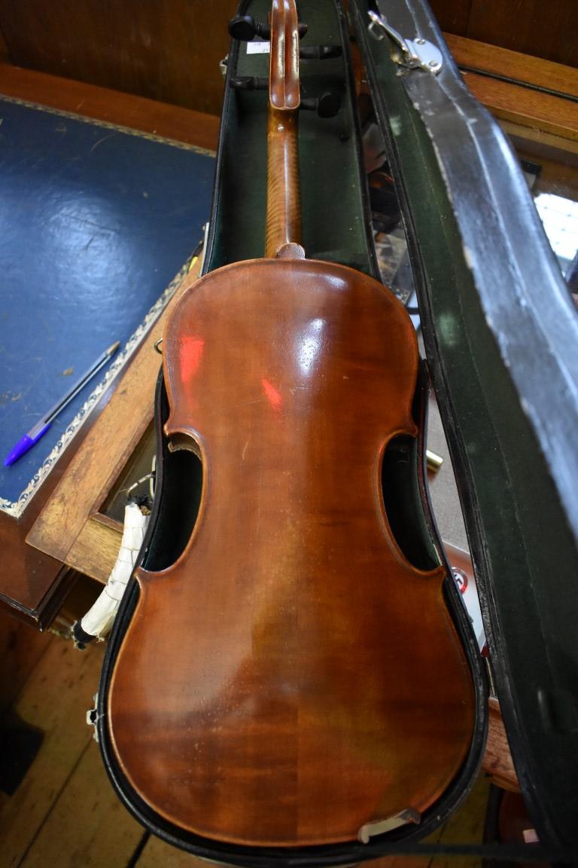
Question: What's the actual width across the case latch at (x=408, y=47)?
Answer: 2.4 cm

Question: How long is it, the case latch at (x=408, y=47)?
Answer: 7.1 cm

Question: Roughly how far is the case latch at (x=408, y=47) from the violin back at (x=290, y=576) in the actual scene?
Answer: 42.9 cm

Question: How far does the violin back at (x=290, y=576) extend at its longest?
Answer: 33.2 cm

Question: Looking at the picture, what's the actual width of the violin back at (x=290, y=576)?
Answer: 17.4 cm

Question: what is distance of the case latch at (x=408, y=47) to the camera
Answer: 62.0 cm

